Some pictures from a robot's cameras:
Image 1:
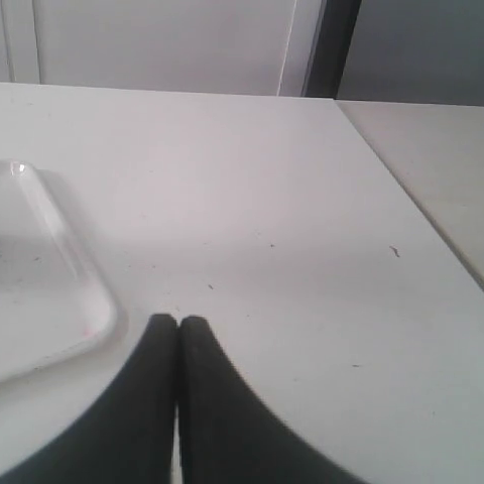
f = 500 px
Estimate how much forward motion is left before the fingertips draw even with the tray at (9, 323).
19.4 cm
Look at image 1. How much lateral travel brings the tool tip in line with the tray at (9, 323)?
left by 11.2 cm
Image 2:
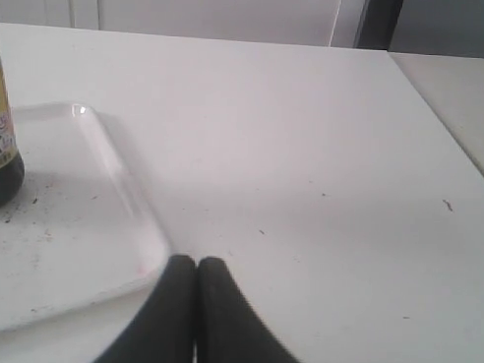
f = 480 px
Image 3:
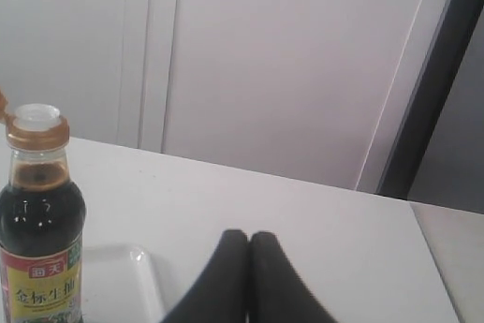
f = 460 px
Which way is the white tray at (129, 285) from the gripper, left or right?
left
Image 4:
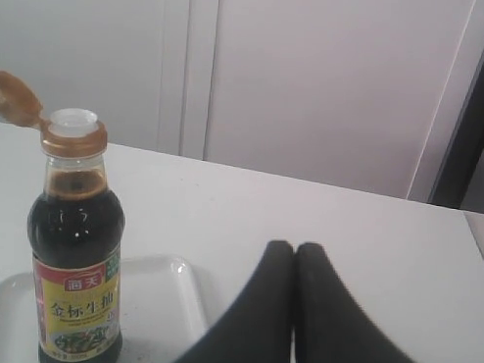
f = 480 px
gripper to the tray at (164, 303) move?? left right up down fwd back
left by 13.2 cm, down by 25.6 cm, forward by 31.9 cm
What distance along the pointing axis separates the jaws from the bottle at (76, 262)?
20.2 cm
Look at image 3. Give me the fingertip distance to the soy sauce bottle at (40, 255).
28.9 cm
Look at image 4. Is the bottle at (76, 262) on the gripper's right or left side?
left
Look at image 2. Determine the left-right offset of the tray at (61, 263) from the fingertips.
left by 9.1 cm
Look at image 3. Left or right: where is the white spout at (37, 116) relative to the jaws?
left
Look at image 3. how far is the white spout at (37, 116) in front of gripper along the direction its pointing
21.8 cm
